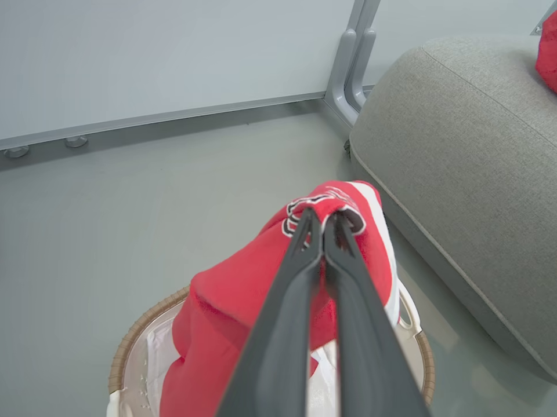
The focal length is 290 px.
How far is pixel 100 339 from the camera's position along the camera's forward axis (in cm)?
40.4

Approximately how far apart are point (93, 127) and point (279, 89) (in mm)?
376

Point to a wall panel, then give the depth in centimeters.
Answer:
[117,52], 45.4 centimeters

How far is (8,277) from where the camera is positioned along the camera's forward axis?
0.433m

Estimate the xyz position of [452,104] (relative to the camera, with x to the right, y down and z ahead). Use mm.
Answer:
(238, -143, 356)

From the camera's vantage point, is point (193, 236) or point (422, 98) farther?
point (193, 236)

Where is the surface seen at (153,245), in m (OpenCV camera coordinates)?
(-0.202, 0.061, 0.492)

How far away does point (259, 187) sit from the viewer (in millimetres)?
597

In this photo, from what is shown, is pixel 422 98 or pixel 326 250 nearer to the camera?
pixel 326 250

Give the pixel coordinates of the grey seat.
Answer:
(499, 191)

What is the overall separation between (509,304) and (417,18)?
27.94 inches

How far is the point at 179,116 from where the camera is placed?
0.593m

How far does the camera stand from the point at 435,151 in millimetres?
384

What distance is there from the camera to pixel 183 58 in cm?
50.4

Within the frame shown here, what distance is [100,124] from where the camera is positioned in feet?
1.741

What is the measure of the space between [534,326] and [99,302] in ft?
1.974

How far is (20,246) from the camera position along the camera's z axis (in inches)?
18.13

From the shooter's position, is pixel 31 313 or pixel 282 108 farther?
pixel 282 108

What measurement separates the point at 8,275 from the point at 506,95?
0.725 metres
